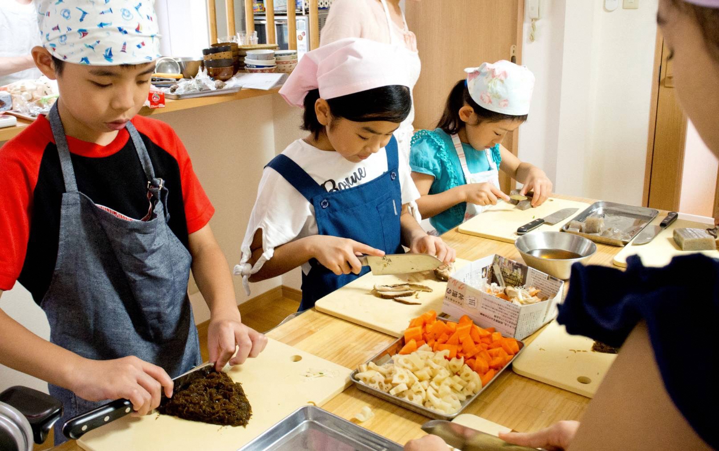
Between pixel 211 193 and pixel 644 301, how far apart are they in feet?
8.40

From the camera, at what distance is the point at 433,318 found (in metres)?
1.14

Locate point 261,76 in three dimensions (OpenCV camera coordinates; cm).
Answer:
(-42, -64, 263)

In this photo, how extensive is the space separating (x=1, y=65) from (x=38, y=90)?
90 cm

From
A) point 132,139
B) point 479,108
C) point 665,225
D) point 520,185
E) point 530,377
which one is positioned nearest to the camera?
point 530,377

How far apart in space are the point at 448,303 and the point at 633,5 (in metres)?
2.89

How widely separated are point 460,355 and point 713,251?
87 centimetres

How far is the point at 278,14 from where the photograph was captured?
215 inches

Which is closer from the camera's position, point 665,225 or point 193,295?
point 665,225

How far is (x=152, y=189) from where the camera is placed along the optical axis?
1249mm

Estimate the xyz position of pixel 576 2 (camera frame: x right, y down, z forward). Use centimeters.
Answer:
(118, -122, 334)

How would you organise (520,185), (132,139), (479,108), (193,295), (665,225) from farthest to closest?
(520,185)
(193,295)
(479,108)
(665,225)
(132,139)

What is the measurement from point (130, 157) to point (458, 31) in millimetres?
2877

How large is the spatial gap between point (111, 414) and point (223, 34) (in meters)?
5.09

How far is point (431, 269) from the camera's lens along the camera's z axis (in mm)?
1413

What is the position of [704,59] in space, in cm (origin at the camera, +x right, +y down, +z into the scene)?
(23, -11, 40)

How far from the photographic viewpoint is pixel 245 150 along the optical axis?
2.95 m

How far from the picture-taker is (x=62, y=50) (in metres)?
1.05

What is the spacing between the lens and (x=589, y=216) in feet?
6.04

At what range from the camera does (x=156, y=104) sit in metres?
2.09

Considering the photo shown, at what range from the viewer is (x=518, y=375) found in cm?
104

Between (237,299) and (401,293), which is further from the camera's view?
(237,299)

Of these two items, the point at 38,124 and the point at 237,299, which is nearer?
the point at 38,124
